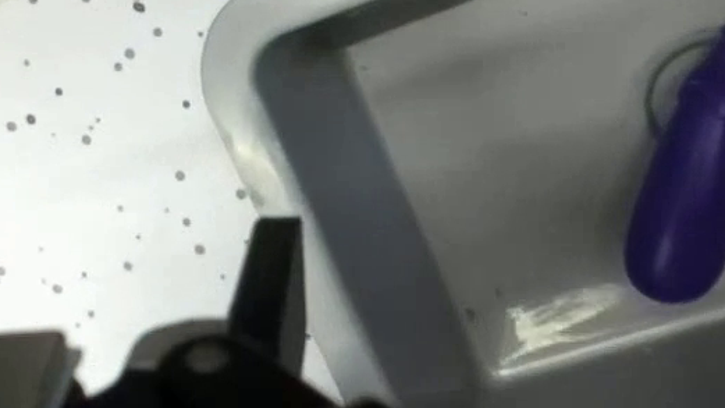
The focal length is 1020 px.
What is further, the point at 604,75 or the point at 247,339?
the point at 604,75

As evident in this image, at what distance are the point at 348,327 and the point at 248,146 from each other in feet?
0.19

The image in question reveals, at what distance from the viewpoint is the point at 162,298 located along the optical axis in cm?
30.2

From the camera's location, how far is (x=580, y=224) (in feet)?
1.10

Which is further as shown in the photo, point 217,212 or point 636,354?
point 636,354

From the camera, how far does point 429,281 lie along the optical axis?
0.34 meters

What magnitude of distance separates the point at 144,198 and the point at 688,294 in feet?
0.53

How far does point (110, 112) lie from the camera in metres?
0.28

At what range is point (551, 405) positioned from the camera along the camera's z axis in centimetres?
32.5

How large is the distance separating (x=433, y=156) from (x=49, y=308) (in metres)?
0.13

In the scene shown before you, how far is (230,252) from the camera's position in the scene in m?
0.29

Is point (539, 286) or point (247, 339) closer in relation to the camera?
point (247, 339)

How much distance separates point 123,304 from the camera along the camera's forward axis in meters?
0.30

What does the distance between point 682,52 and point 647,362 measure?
0.10 m

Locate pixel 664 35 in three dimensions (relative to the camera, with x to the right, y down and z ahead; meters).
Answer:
(0.094, -0.052, 0.309)

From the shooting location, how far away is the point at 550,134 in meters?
0.33

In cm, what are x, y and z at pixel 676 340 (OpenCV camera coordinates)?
(10.1, 4.3, 32.5)

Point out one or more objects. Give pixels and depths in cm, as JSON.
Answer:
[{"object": "counter-top", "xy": [68, 174], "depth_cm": 29.2}]
